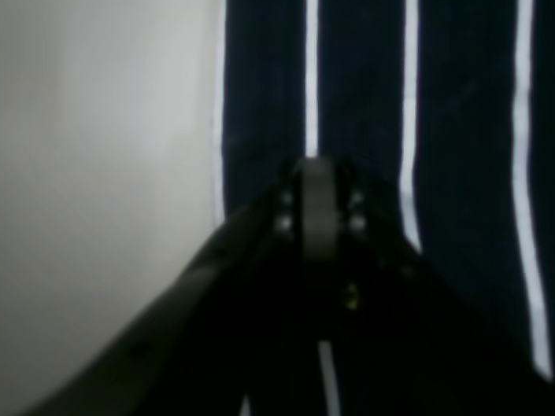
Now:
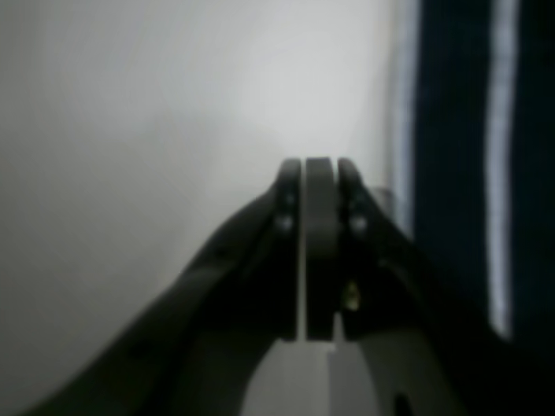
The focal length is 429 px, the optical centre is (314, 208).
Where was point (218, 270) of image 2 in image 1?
on the gripper
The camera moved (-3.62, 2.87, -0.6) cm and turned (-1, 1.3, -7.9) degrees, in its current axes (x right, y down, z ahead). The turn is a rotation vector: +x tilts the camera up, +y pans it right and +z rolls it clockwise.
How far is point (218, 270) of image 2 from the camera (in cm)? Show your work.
Same point in image 1: it moves with the camera, so can't triangulate
Depth ≈ 7.4 cm
